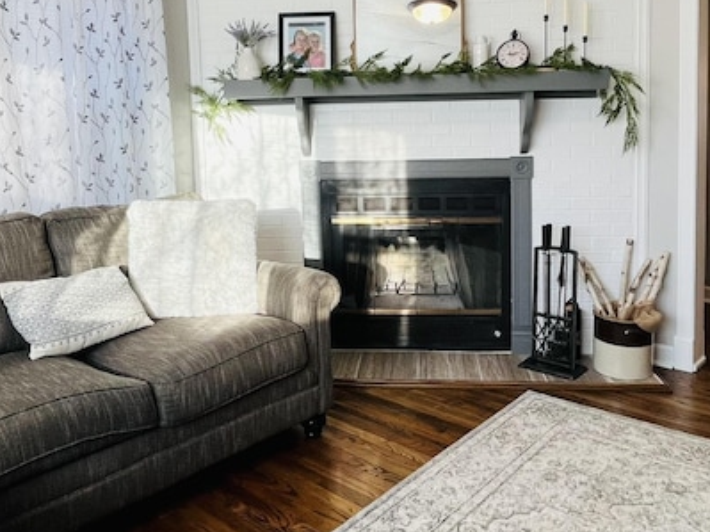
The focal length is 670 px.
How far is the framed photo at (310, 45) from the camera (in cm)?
337.3
